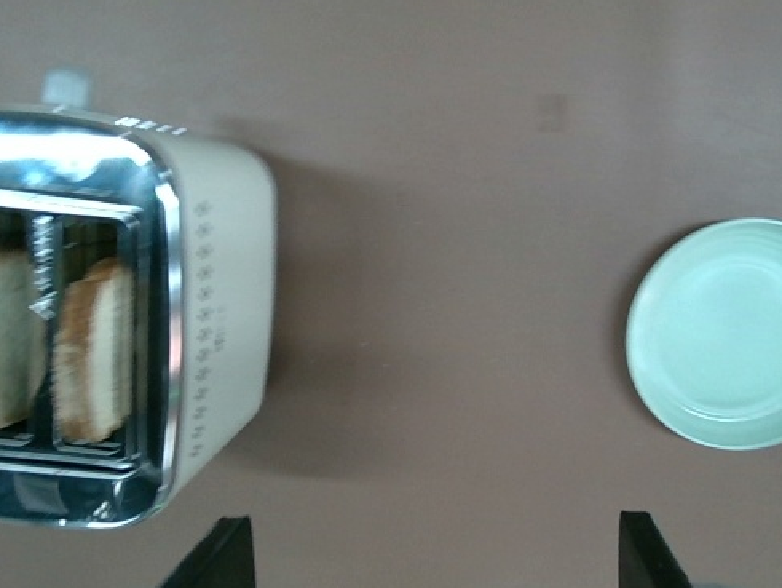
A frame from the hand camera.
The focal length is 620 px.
the tan bread slice at pixel x=93, y=355 real width - 41 mm
estimated depth of the toaster - 343 mm
the tan bread slice at pixel x=93, y=355 distance from viewpoint - 320 mm
length estimate for the tan bread slice at pixel x=93, y=355 - 95 mm
